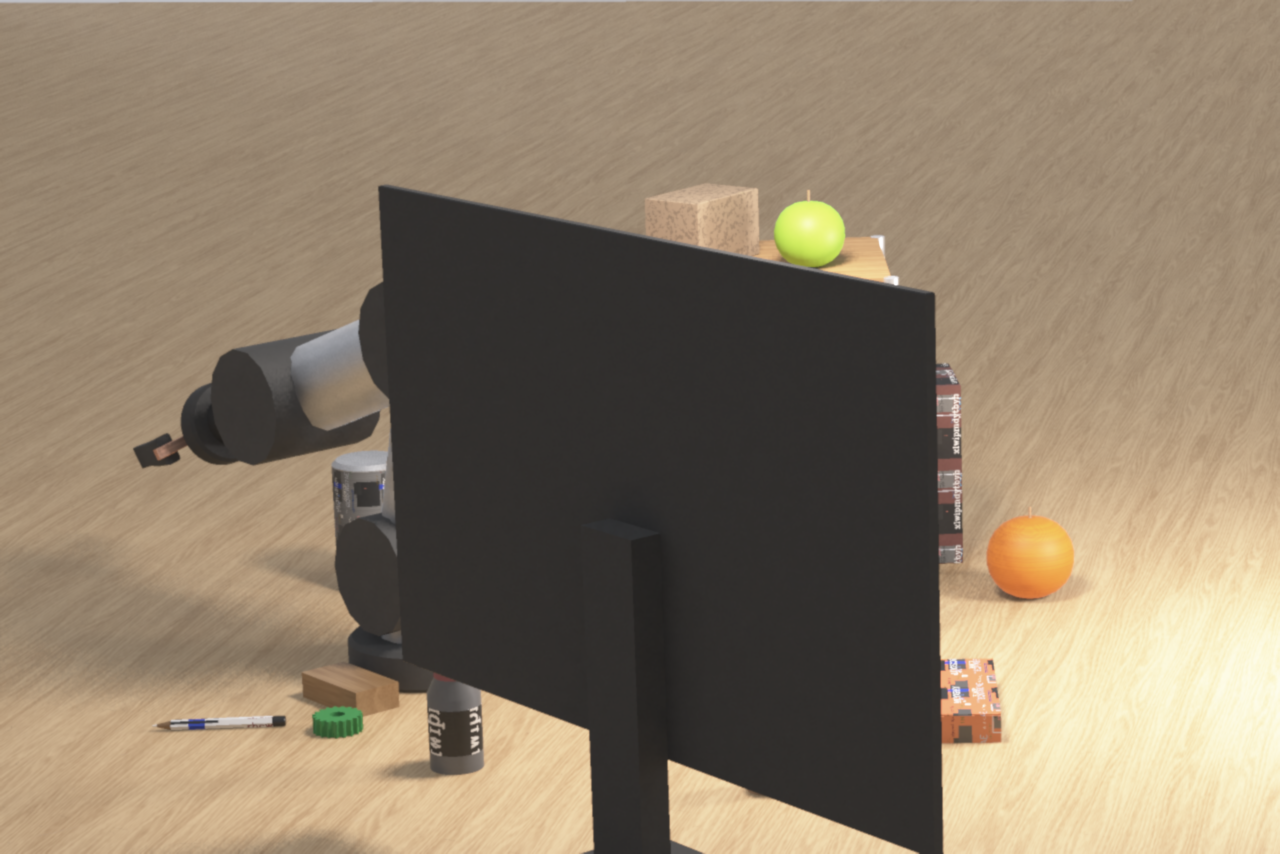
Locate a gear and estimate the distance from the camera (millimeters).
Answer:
(337, 722), 2908 millimeters

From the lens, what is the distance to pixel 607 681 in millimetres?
2458

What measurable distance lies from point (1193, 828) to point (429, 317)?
67.0 cm

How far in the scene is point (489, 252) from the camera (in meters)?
2.527

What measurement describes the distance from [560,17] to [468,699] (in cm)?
474.6

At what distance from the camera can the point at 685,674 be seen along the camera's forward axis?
95.73 inches

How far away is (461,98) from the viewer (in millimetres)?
6357

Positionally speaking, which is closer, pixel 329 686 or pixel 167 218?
pixel 329 686

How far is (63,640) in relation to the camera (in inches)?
126.19

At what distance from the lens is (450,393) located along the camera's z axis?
259.5 centimetres

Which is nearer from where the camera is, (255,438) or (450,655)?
(450,655)

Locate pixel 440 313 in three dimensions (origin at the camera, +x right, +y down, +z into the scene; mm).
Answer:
(-143, -81, 2588)

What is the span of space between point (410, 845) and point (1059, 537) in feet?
2.607

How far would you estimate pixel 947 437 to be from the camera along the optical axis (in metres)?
3.320

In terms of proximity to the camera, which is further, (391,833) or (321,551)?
(321,551)

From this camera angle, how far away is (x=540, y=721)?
115.58 inches

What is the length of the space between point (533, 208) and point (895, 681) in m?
3.050

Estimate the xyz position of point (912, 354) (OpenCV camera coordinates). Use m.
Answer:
(0.166, -0.044, 2.194)

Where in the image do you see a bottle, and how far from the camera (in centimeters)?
(454,727), 280.4 centimeters
